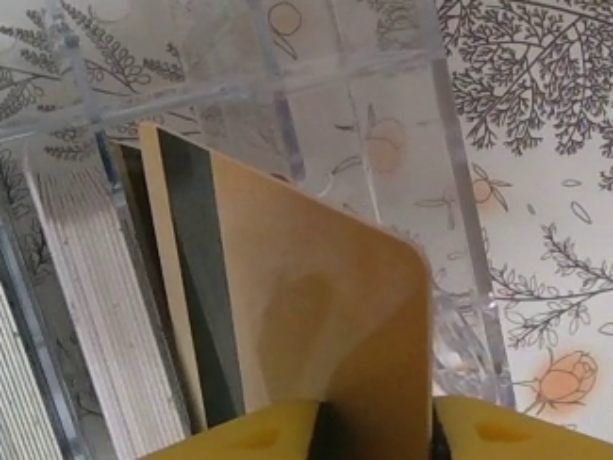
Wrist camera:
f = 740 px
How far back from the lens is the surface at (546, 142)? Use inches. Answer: Estimated at 8.1 in.
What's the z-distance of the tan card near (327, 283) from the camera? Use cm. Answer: Maybe 8.6 cm.
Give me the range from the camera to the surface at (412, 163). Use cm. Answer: It's about 19.9 cm away.
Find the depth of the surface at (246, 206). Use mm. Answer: Around 98 mm.
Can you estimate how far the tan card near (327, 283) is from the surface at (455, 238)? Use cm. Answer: Roughly 12.7 cm.
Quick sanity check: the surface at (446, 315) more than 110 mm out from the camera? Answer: Yes.
